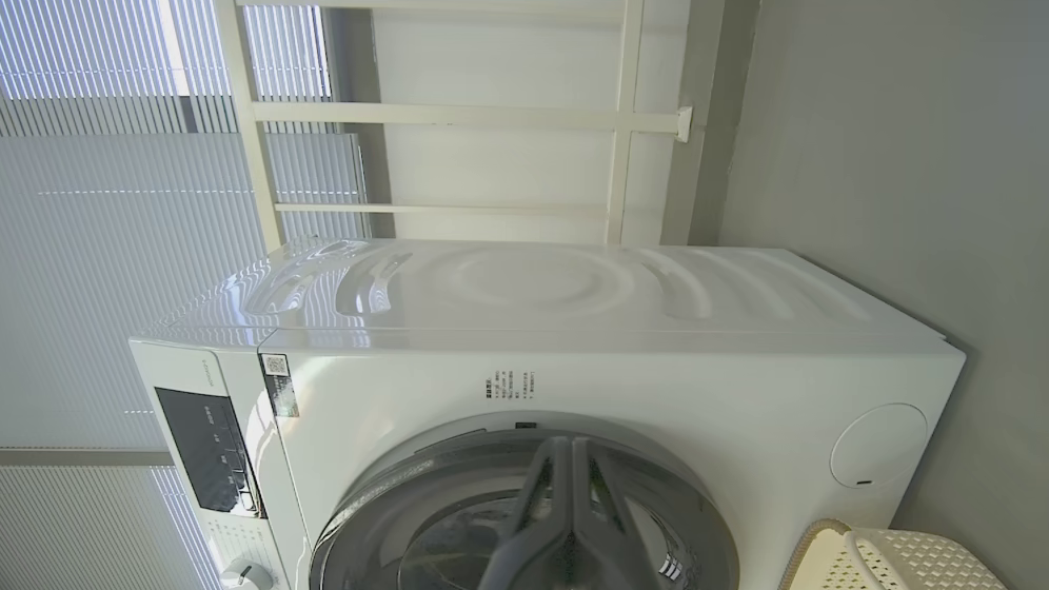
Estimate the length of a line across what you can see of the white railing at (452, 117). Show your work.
Physical size: about 93.0 cm
Endpoints: (238, 120), (691, 115)
Size in the image = sqrt((691 - 238)^2 + (120 - 115)^2) = 453 px
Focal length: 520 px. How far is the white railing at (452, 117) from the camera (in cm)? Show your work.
Distance from the camera = focal length * physical size / size in the image = 520 * 93.0 / 453 = 106.8 cm
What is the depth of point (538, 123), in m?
1.058
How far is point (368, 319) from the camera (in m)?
0.514
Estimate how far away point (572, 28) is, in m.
1.059
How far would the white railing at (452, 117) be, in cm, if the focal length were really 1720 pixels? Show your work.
Distance from the camera = focal length * physical size / size in the image = 1720 * 93.0 / 453 = 353.1 cm
